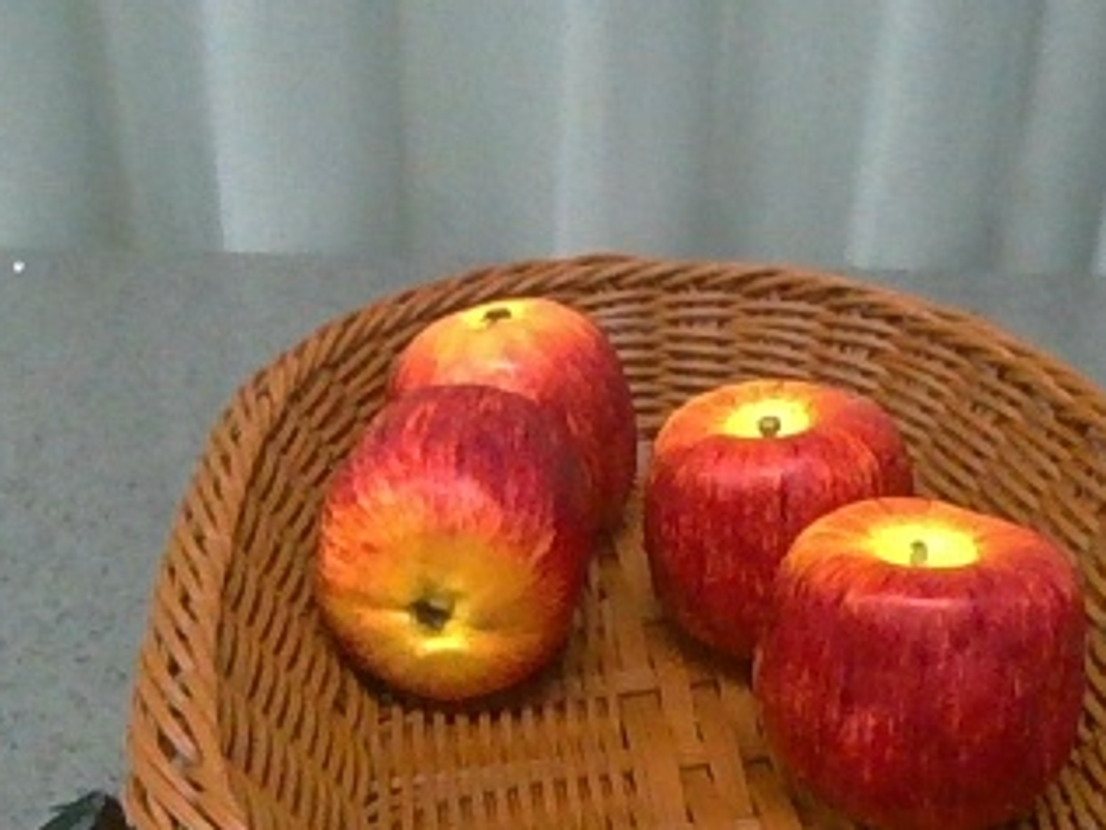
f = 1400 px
From this vantage point, how far off is the apple at (918, 663)? Round it.
0.27 m
Could you tell me the width of the apple at (918, 663)? Round it.
0.07 m
